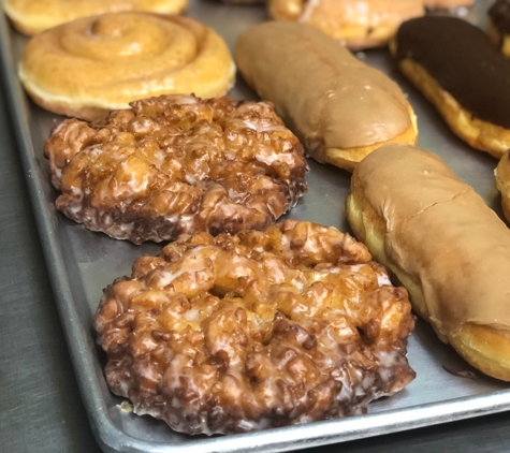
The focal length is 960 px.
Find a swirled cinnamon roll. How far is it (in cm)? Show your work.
Location: (122, 62)
Endpoints: (19, 71), (228, 54)
Span in the image = √((228 − 19)² + (71 − 54)²) = 210 px
Physical span ≈ 11.4 cm
Distance from the camera = focal length × physical span ÷ span in the image = 960 × 11.4 ÷ 210 = 52.1 cm
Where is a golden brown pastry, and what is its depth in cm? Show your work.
Location: (256, 330)
Endpoints: (99, 340), (412, 321)
Span in the image = √((412 − 99)² + (340 − 321)²) = 314 px
Physical span ≈ 12.5 cm
Distance from the camera = focal length × physical span ÷ span in the image = 960 × 12.5 ÷ 314 = 38.2 cm
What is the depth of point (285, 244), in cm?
42.0
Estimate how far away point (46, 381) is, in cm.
40.6
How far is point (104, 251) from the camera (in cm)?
44.6
